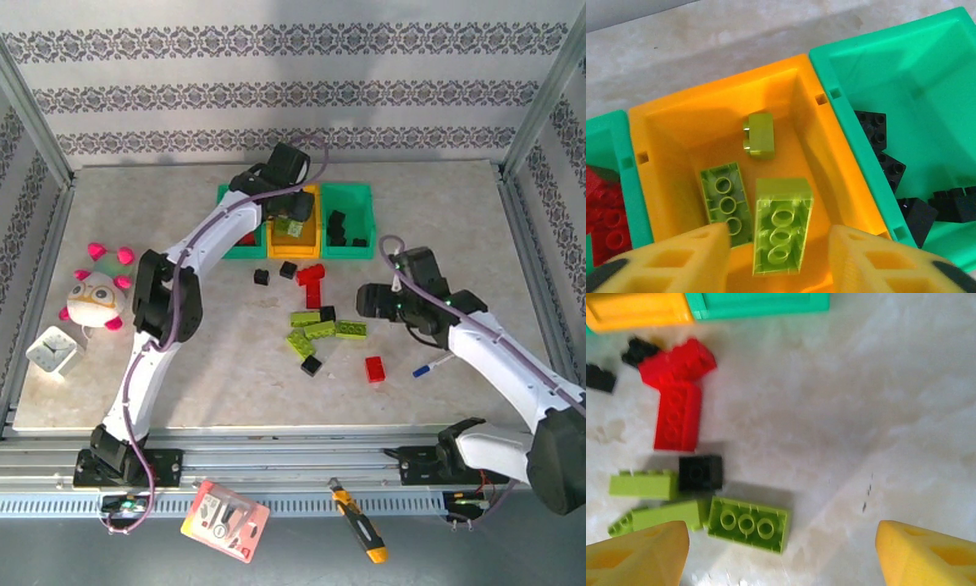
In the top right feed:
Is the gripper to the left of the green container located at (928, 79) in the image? yes
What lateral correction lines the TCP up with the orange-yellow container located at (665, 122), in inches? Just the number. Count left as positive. 3.0
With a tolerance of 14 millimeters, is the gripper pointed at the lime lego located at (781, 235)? no
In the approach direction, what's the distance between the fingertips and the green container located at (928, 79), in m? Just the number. 0.146
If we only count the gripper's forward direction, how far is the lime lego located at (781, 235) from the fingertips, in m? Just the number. 0.028
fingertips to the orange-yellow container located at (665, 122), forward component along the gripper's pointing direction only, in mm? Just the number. 79
